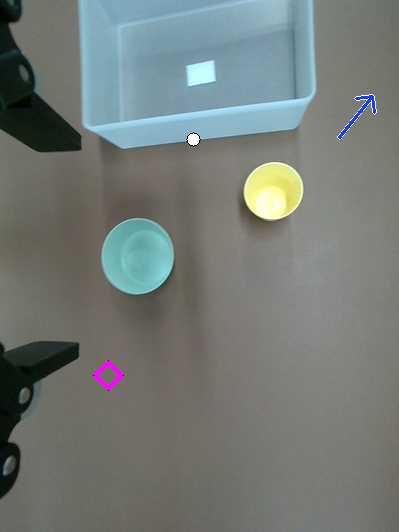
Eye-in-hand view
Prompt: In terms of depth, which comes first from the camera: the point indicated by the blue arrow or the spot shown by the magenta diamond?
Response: The point indicated by the blue arrow.

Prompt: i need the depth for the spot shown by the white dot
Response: 53.8 centimetres.

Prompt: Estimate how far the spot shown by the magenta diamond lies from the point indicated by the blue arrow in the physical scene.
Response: 62.9 centimetres.

